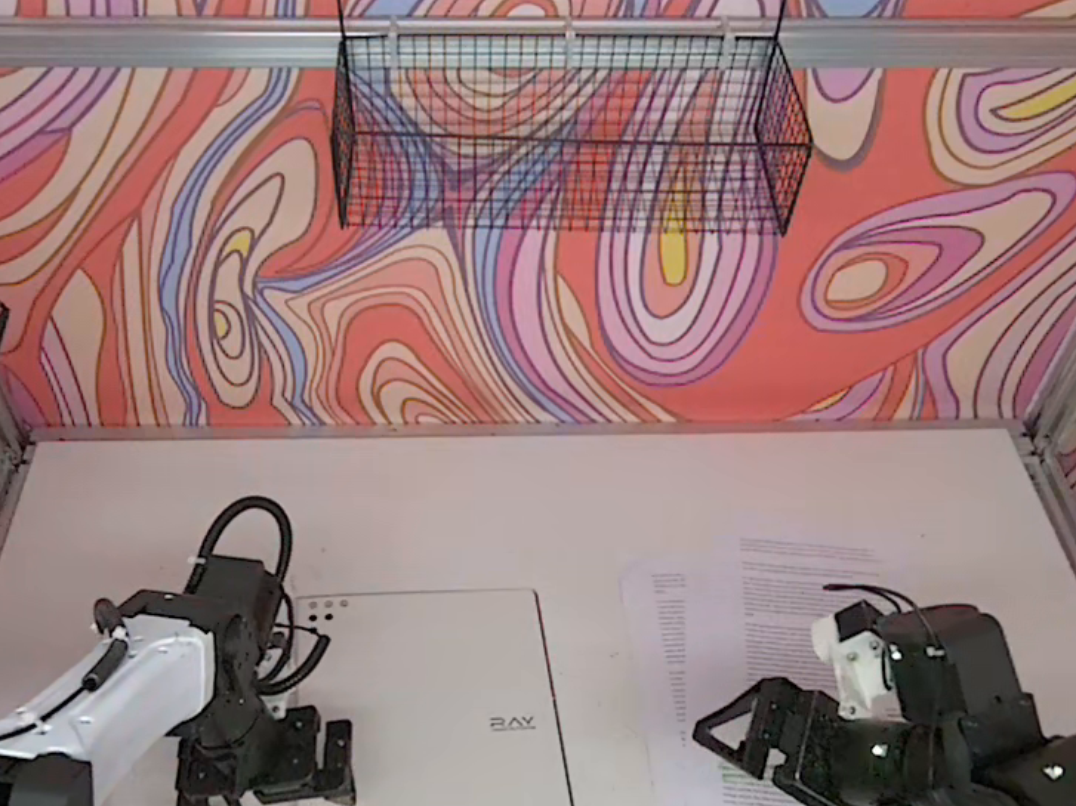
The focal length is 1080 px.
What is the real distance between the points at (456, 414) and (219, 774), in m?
0.58
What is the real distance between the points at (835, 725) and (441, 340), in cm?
65.0
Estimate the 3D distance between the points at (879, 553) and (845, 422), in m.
0.22
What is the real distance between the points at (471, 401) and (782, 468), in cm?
37.0
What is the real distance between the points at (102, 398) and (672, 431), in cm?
66.0
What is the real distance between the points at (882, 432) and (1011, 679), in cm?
71.2
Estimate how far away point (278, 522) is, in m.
0.87
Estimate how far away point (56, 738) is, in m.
0.52
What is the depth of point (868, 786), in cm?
68.8
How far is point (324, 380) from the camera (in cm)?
123.2
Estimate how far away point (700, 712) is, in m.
1.00
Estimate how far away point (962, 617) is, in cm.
63.9
